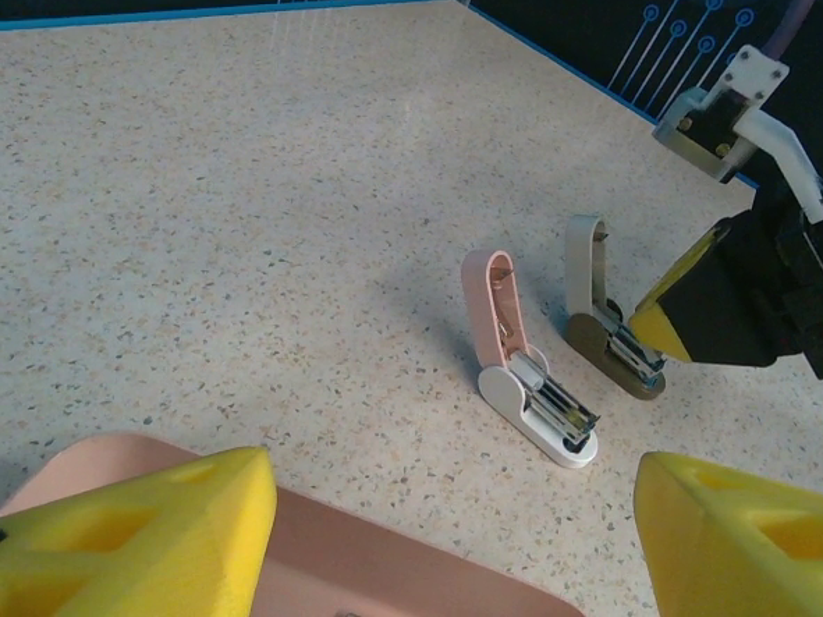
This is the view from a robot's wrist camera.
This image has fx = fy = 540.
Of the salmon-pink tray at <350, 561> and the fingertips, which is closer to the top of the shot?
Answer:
The fingertips.
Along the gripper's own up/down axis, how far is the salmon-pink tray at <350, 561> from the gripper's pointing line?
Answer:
10.2 centimeters down.
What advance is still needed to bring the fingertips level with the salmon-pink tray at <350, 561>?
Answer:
5.7 centimeters.
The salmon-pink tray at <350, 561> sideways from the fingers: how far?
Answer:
3.6 centimeters to the left.
